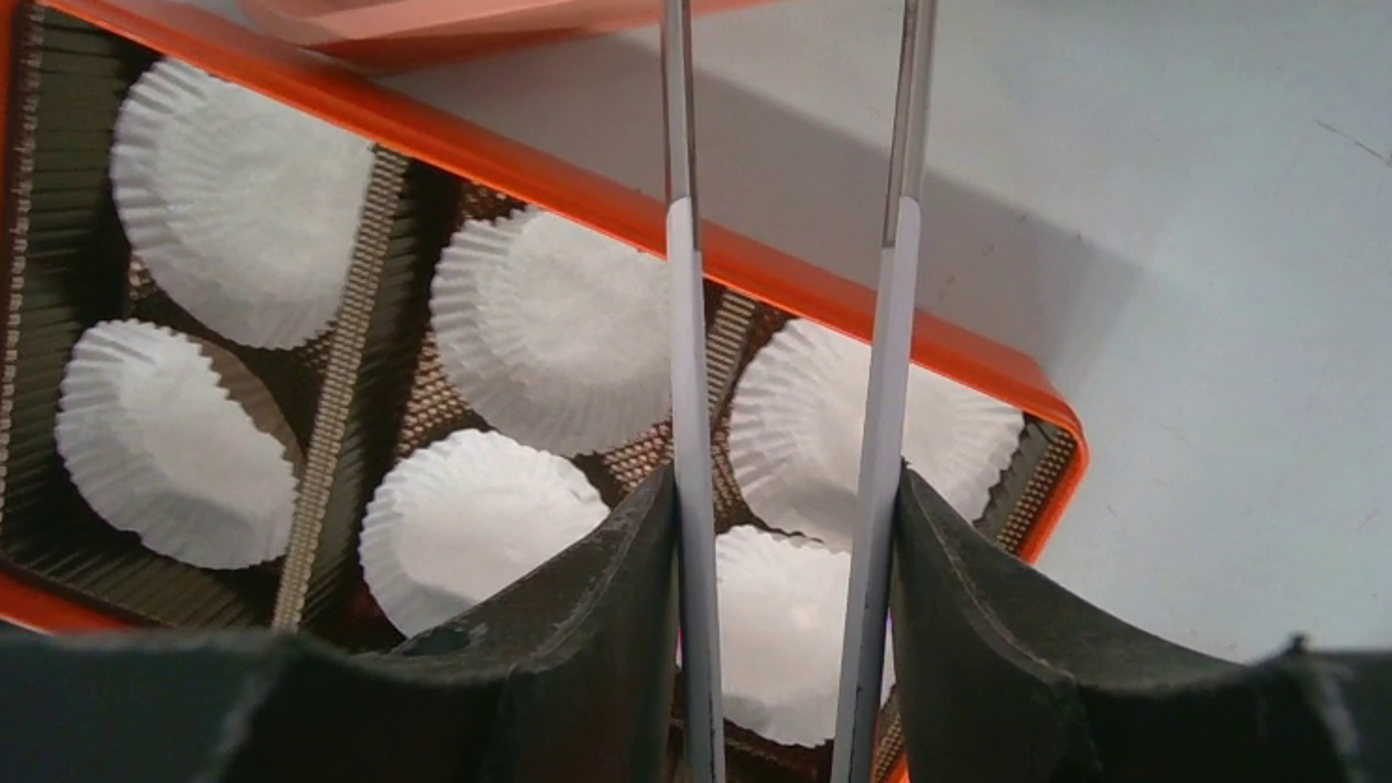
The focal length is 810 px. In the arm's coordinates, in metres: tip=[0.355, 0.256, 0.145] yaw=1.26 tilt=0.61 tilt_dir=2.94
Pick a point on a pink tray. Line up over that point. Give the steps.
Pink tray: pixel (388, 4)
Spot straight below the gripper: (816, 338)
Offset right in the image: about -0.115 m
Offset up in the image: about 0.096 m
Image right, in the arm's axes = (cos(yaw), sin(yaw)) = (cos(1.26), sin(1.26)) = (0.306, 0.952)
Image up, in the arm's axes = (-sin(yaw), cos(yaw)) = (-0.952, 0.306)
Move = offset right * image right + offset up * image up = -0.115 * (0.306, 0.952) + 0.096 * (-0.952, 0.306) = (-0.127, -0.080) m
Target = tip + move = (0.355, 0.256) + (-0.127, -0.080) = (0.228, 0.176) m
Distance to move = sqrt((-0.127)^2 + (-0.080)^2) = 0.150 m
Already lined up (within 0.02 m)? 0.150 >= 0.02, so no
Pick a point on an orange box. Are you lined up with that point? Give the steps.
Orange box: pixel (162, 25)
Spot straight below the gripper: (816, 338)
Offset right in the image: about -0.171 m
Offset up in the image: about 0.090 m
Image right, in the arm's axes = (cos(yaw), sin(yaw)) = (cos(1.26), sin(1.26)) = (0.306, 0.952)
Image up, in the arm's axes = (-sin(yaw), cos(yaw)) = (-0.952, 0.306)
Move = offset right * image right + offset up * image up = -0.171 * (0.306, 0.952) + 0.090 * (-0.952, 0.306) = (-0.138, -0.135) m
Target = tip + move = (0.355, 0.256) + (-0.138, -0.135) = (0.217, 0.121) m
Distance to move = sqrt((-0.138)^2 + (-0.135)^2) = 0.193 m
Lined up (within 0.02 m)? 0.193 >= 0.02, so no
